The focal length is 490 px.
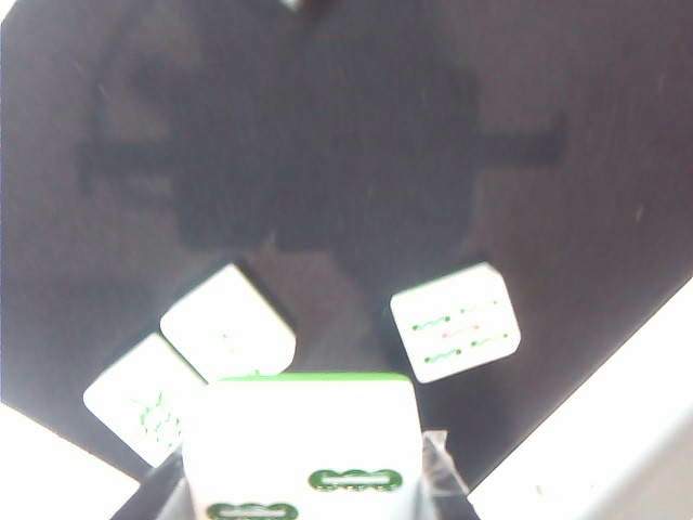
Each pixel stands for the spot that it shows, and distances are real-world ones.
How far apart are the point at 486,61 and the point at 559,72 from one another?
30mm

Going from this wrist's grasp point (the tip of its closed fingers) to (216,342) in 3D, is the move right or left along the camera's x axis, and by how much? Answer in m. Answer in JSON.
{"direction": "left", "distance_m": 0.046}

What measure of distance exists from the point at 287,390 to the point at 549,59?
17.3 centimetres

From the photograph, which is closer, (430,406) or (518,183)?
(518,183)

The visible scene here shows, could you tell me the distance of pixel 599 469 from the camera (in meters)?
0.253

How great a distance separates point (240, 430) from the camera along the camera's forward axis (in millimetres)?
87

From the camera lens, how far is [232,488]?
90 millimetres

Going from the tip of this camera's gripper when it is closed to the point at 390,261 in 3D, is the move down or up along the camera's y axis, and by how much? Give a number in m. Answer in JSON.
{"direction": "up", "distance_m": 0.038}

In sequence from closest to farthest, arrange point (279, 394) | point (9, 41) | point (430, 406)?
point (279, 394)
point (9, 41)
point (430, 406)

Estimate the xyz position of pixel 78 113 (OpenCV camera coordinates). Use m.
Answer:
(-0.106, -0.057, 0.189)

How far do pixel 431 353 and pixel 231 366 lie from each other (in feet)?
0.266

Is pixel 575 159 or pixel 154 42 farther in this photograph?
pixel 575 159

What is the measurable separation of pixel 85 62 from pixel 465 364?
189 mm

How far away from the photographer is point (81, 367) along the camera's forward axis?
0.710 ft

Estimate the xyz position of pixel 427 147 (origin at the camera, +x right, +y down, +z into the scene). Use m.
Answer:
(0.029, -0.046, 0.201)

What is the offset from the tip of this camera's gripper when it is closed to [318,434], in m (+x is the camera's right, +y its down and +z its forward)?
(0.003, -0.007, -0.008)

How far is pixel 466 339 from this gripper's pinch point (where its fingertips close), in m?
0.119

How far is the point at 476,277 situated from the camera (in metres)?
0.200

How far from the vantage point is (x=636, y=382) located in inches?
9.46

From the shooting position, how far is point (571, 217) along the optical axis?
21.2 cm

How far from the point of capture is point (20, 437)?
0.226m

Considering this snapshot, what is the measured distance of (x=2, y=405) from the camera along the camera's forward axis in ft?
0.725

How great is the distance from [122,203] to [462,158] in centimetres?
13.9

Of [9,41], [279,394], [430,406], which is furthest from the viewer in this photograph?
[430,406]

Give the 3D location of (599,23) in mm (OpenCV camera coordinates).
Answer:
(95, -93, 192)

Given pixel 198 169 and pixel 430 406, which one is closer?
pixel 198 169
